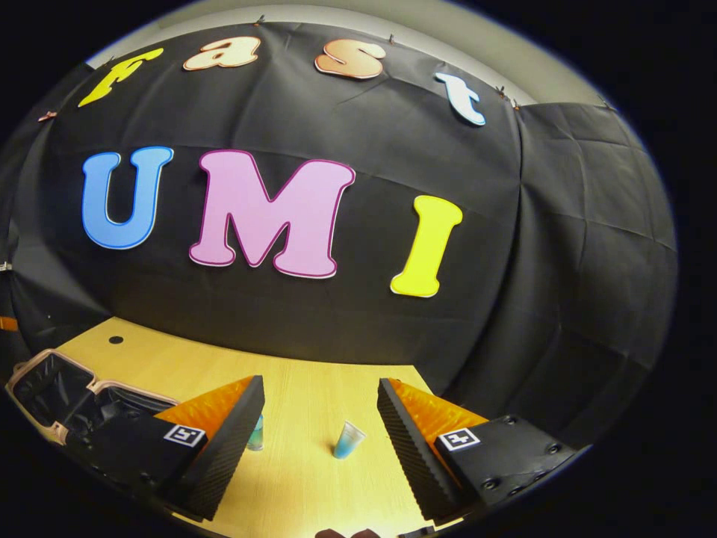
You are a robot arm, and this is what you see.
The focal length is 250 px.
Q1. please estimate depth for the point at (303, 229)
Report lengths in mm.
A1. About 531 mm

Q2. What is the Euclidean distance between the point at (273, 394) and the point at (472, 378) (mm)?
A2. About 736 mm

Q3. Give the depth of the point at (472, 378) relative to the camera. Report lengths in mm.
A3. About 778 mm

